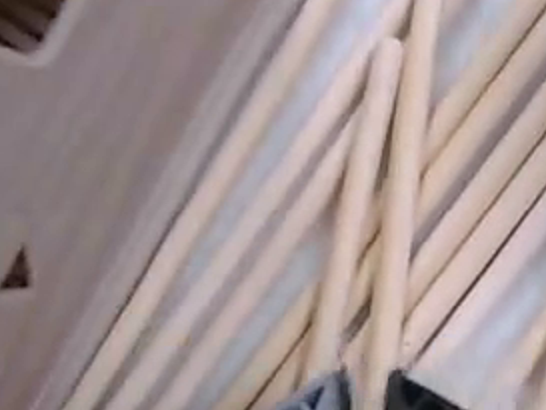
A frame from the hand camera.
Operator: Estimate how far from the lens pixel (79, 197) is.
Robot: 6.2 inches
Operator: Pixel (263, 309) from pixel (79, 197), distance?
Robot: 1.6 inches
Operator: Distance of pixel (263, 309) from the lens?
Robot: 6.9 inches
